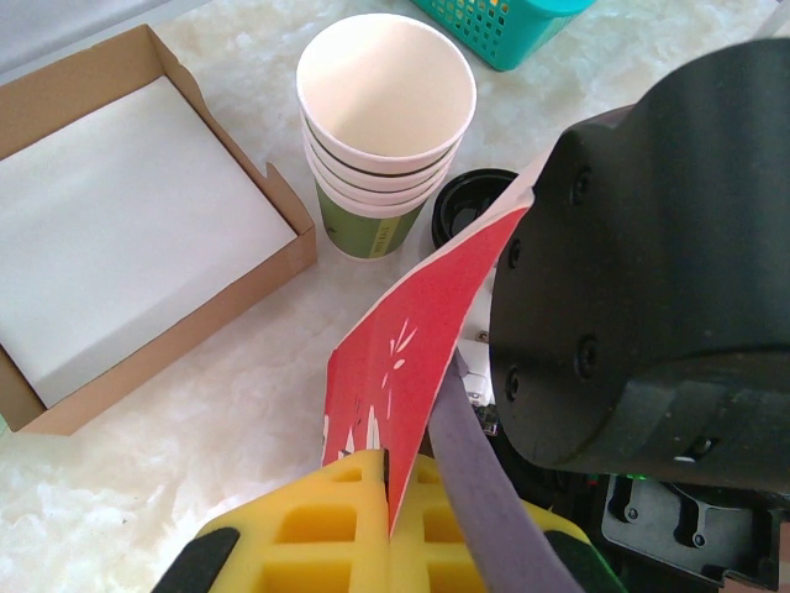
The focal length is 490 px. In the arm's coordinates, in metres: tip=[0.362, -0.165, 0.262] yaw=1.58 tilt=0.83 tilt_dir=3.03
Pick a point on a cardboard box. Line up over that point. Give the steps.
Cardboard box: at (42, 101)
Spot straight below the gripper: (390, 477)
Gap right in the image ≈ -0.227 m
Gap up in the image ≈ 0.253 m
Image right, in the arm's axes = (cos(yaw), sin(yaw)) = (cos(1.58), sin(1.58)) = (-0.009, 1.000)
Image up, in the arm's axes = (-sin(yaw), cos(yaw)) = (-1.000, -0.009)
Move = gap right × image right + gap up × image up = -0.227 × (-0.009, 1.000) + 0.253 × (-1.000, -0.009) = (-0.251, -0.229) m
Target = tip + move = (0.362, -0.165) + (-0.251, -0.229) = (0.111, -0.394) m
Distance to move = √((-0.251)² + (-0.229)²) = 0.340 m
Already lined up (within 0.02 m)? 0.340 ≥ 0.02, so no
